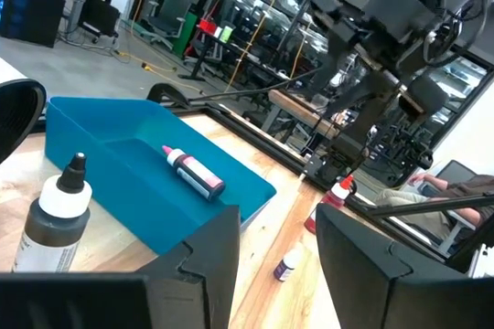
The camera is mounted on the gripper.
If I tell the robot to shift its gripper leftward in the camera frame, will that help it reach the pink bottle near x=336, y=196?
no

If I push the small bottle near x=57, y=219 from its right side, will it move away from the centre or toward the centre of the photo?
away from the centre

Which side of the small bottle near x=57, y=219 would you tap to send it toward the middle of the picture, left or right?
left

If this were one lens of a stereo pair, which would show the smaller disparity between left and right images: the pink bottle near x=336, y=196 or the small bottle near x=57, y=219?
the pink bottle

